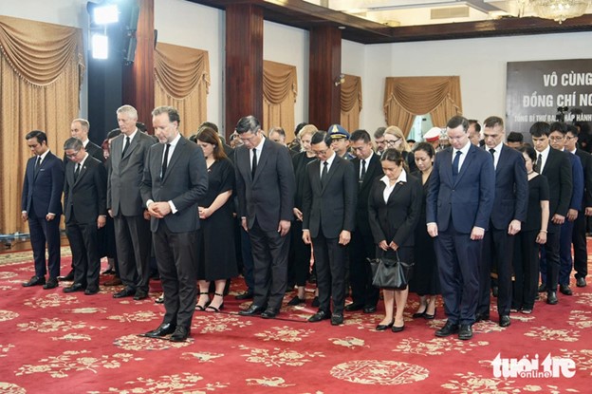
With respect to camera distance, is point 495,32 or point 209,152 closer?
point 209,152

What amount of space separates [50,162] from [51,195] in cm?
31

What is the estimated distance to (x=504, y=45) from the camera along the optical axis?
16047 millimetres

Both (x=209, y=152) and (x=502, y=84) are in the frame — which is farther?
(x=502, y=84)

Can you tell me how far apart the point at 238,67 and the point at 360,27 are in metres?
3.41

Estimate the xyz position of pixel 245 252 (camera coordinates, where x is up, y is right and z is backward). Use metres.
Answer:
(-0.50, -0.46, -7.17)

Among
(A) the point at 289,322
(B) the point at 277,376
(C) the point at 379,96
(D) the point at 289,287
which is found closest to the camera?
(B) the point at 277,376

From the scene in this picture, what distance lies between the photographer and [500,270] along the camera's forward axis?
5918mm

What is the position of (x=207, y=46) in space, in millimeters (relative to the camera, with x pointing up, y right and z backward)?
(2443, -1436, -12773)

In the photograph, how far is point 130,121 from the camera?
6766mm

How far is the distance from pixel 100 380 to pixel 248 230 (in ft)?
6.72

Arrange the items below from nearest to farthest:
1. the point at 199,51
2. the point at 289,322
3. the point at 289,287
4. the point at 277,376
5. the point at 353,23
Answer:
the point at 277,376, the point at 289,322, the point at 289,287, the point at 199,51, the point at 353,23

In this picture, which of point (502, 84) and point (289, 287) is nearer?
point (289, 287)

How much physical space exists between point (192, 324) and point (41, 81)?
17.7 ft

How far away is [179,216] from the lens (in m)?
5.25

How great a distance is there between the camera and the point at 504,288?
593 centimetres

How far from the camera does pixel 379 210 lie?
5.84m

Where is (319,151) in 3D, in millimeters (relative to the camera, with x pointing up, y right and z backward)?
(337, 172, -5844)

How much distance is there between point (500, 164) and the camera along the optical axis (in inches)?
230

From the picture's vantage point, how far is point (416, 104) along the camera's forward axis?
55.3 ft

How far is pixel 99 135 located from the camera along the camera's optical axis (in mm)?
10336

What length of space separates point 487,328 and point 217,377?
7.43 ft

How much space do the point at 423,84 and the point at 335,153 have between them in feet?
36.8
